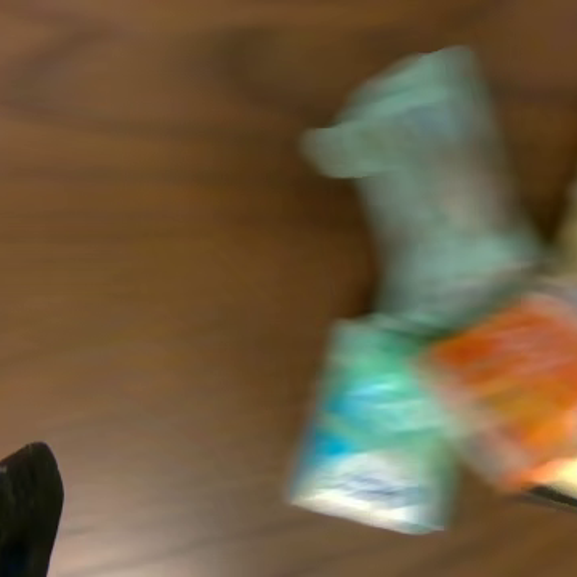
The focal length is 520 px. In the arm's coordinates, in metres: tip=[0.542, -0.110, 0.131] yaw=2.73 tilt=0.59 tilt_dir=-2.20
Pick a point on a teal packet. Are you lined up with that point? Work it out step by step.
Teal packet: at (414, 141)
Going straight down, the gripper lands at: (267, 410)
Gap right in the picture ~ 0.066 m
Gap up in the picture ~ 0.124 m
Picture right, in the arm's axes = (cos(yaw), sin(yaw)) = (cos(2.73), sin(2.73)) = (-0.916, 0.400)
Picture up, in the arm's axes = (-sin(yaw), cos(yaw)) = (-0.400, -0.916)
Move = gap right * picture right + gap up * picture up = 0.066 * (-0.916, 0.400) + 0.124 * (-0.400, -0.916) = (-0.110, -0.087) m
New position = tip + move = (0.542, -0.110) + (-0.110, -0.087) = (0.432, -0.197) m
Distance to move = sqrt((-0.110)**2 + (-0.087)**2) = 0.140 m
Lined up (within 0.02 m)? 0.140 >= 0.02, so no
